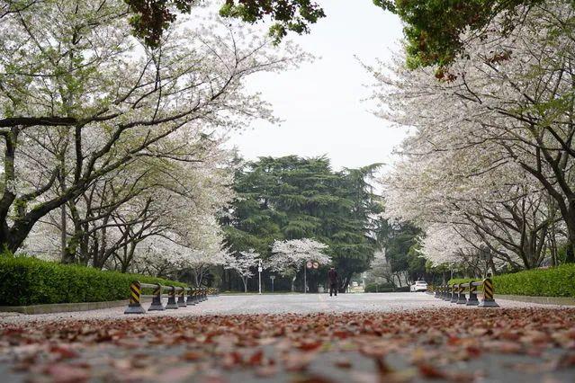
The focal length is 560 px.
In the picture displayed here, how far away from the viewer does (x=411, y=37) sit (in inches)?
416

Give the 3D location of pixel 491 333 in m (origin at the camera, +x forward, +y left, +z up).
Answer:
(5.36, -1.94, -1.35)

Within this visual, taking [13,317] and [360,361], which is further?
[13,317]

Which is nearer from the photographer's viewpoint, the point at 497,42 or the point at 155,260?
the point at 497,42

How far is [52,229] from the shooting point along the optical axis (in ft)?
111

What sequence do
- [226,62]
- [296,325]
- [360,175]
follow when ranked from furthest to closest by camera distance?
[360,175]
[226,62]
[296,325]

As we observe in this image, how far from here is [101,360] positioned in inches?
144

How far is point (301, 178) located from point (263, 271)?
12.6 meters

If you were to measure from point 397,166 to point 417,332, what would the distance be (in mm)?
22701

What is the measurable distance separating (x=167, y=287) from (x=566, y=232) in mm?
24267

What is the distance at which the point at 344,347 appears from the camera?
4.23 m

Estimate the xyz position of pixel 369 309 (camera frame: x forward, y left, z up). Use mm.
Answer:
(15859, -2307, -3334)

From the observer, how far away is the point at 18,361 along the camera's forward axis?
12.6ft

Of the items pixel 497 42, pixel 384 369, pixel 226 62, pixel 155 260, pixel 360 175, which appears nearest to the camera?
pixel 384 369

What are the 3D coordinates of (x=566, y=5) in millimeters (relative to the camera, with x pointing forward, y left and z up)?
(14312, -7093, 4725)

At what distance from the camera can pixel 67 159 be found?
21875 millimetres

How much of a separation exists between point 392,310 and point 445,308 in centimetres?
173

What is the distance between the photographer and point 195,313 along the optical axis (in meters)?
15.8

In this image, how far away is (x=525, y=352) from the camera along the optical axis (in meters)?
3.83

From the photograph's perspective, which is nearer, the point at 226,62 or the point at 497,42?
the point at 497,42

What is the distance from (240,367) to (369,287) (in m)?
73.9

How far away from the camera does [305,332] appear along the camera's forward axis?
6.16 m

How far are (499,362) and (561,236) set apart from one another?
37347mm
